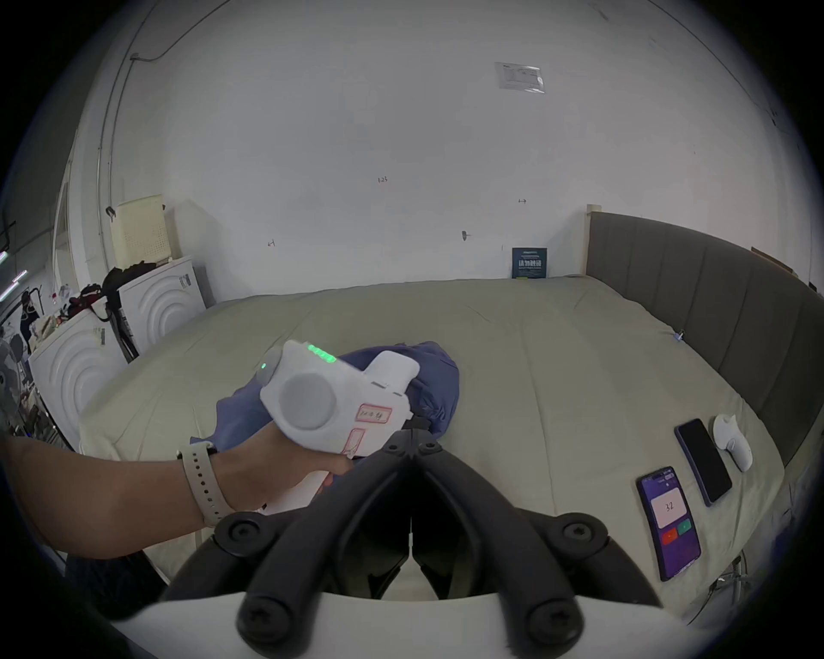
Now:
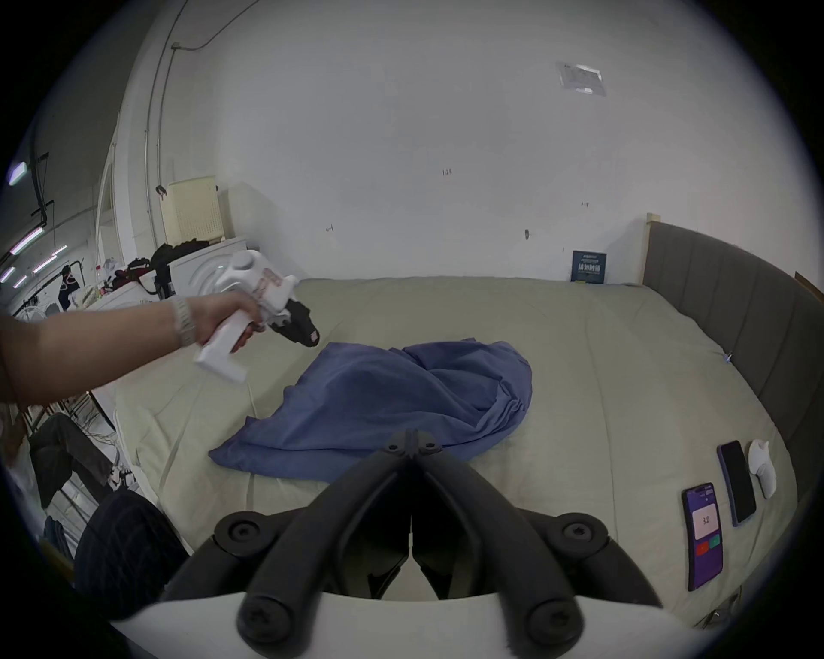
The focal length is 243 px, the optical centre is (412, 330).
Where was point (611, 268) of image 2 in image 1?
[553, 262]
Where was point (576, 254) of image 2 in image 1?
[515, 251]
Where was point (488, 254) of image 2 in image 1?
[427, 258]
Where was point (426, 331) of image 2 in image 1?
[359, 340]
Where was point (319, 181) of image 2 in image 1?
[260, 196]
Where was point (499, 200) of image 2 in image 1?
[435, 204]
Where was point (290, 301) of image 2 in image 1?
moved
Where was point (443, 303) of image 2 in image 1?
[379, 310]
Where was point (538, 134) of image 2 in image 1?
[474, 136]
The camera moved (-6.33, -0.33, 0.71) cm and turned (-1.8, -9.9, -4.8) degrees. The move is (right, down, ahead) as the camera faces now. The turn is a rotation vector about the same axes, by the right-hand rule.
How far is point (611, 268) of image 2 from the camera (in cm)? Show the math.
Match in image 1: (553, 262)
Lens distortion: too large to triangulate
Depth by eye ≈ 86.6 cm
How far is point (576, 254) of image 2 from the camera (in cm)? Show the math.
Match in image 1: (515, 251)
Lens distortion: too large to triangulate
Depth by eye ≈ 90.4 cm
